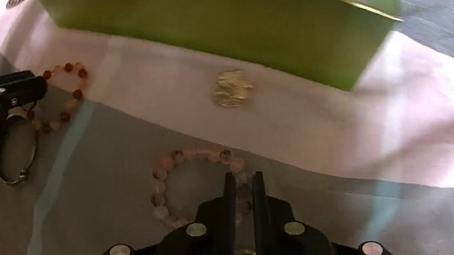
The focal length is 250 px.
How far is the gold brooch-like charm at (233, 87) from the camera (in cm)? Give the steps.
Actual size ≈ 2.4 cm
Edges: (229, 107), (238, 70)
Apparent size = √((238 − 229)² + (107 − 70)²) = 38 px
Depth = focal length × actual size / apparent size = 250 × 2.4 / 38 = 15.8 cm
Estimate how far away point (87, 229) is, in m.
0.12
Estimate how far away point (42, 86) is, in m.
0.14
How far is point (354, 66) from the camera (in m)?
0.14
